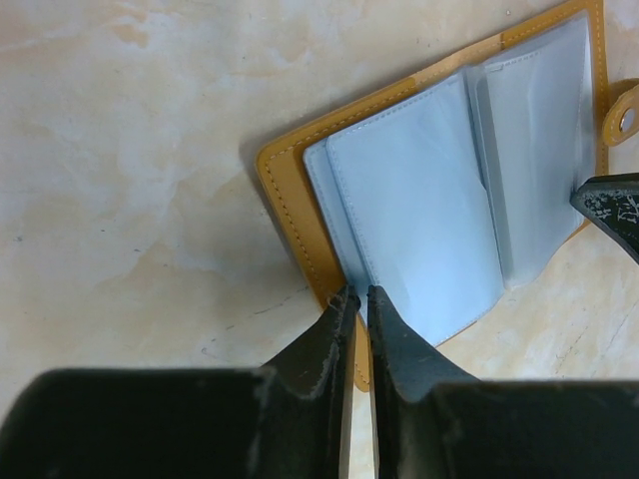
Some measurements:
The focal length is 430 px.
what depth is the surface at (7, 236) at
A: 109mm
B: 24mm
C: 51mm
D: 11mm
A

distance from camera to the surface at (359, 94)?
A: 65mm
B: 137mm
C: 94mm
B

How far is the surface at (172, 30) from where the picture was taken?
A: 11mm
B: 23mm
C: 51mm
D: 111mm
D

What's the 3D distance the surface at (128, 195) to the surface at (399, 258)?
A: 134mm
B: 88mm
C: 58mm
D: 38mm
B

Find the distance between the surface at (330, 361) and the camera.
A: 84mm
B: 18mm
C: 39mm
A

